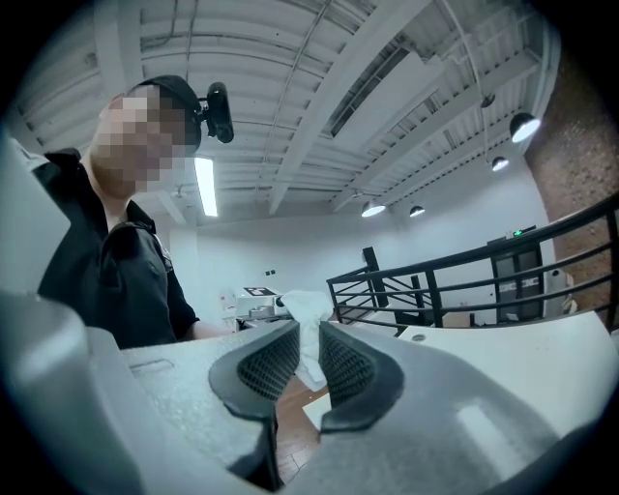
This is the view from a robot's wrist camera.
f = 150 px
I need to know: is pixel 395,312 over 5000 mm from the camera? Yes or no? No
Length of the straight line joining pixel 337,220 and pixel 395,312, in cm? Estimated: 293.4 cm.
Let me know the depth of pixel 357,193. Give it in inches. That's 117.4 in.
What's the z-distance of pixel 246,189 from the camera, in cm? Pixel 246,189 sits about 263.2 cm away.
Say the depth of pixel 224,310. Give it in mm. I'd say 2445 mm.
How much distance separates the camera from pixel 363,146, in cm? Close to 183.7 cm.
